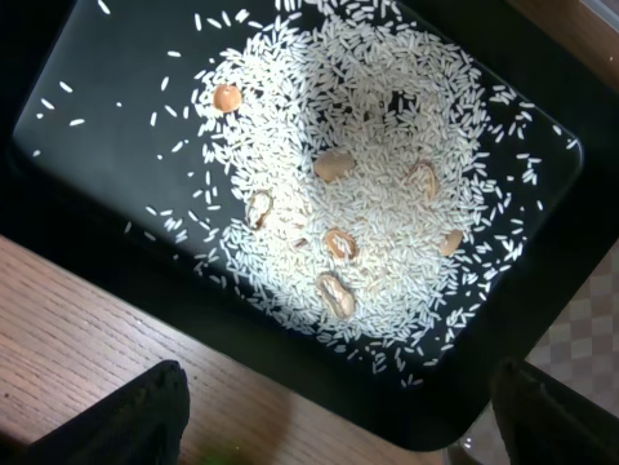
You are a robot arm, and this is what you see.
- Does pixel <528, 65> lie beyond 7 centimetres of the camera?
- Yes.
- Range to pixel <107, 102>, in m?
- About 0.202 metres.
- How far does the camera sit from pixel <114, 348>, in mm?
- About 236 millimetres.
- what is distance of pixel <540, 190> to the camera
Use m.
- About 0.211 metres.
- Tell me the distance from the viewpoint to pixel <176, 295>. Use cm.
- About 20.4 centimetres.
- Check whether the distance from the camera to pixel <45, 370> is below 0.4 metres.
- Yes.
